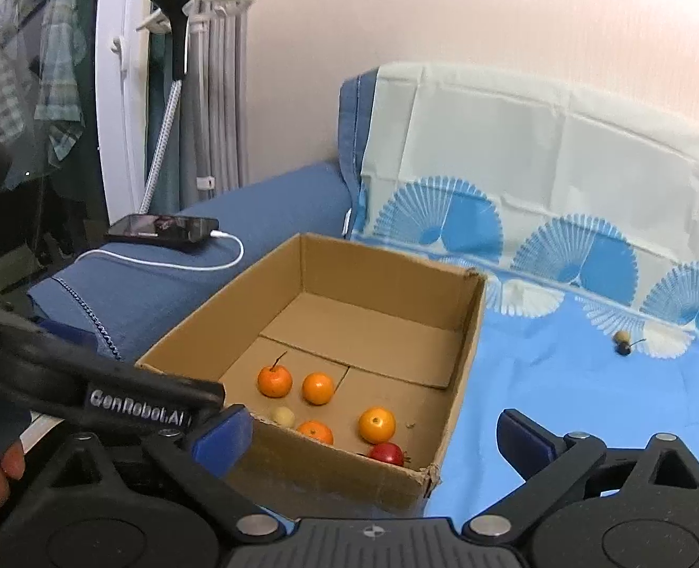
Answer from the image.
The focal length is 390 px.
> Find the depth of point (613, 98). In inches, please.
23.3 inches
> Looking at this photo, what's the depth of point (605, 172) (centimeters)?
62.8 centimeters
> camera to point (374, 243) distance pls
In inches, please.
33.5 inches
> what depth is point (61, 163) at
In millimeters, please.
1182 millimeters
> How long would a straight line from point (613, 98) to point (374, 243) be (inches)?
23.7 inches
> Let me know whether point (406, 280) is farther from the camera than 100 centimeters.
no
